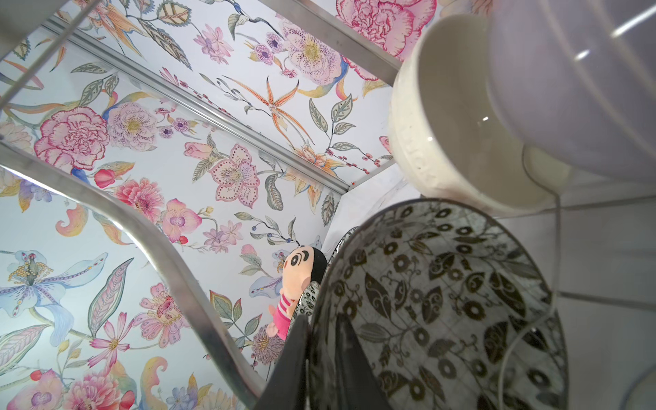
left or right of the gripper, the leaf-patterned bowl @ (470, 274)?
right
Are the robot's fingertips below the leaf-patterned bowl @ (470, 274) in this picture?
yes
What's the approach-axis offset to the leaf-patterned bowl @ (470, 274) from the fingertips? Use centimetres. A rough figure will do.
4
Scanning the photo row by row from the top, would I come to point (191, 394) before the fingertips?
no
